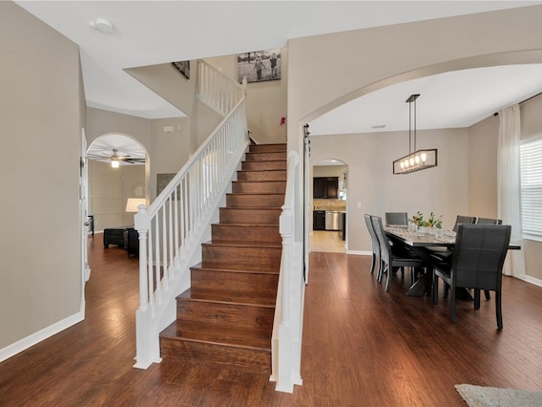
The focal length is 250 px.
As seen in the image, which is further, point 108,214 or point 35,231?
point 108,214

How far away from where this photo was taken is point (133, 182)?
10.1m

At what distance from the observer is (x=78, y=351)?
2071 millimetres

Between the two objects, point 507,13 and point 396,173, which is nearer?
point 507,13

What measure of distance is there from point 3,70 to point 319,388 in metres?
3.41

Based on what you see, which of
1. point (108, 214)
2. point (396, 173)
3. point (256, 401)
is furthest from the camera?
point (108, 214)

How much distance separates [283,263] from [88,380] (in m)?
1.61

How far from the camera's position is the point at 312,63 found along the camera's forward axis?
2512 mm

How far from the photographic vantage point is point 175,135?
182 inches

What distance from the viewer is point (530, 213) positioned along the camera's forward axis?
428cm

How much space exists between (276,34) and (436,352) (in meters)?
3.25

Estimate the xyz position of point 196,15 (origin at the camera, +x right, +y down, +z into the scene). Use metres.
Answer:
(-0.67, -1.66, 2.21)

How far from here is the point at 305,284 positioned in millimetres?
3731

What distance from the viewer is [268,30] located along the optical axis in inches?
95.1

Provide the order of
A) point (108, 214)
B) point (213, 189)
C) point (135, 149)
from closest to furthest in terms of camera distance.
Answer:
point (213, 189)
point (135, 149)
point (108, 214)

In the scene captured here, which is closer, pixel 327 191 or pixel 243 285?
pixel 243 285

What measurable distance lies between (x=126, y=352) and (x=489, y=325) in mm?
3566

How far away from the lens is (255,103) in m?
6.32

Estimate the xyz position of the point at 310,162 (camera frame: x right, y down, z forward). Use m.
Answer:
(0.97, -1.01, 6.32)

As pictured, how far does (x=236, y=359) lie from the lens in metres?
1.88

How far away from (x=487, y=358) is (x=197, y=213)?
2899mm

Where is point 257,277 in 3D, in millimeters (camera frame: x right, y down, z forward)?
(-138, 701, 2393)

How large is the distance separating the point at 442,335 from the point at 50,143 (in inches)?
165
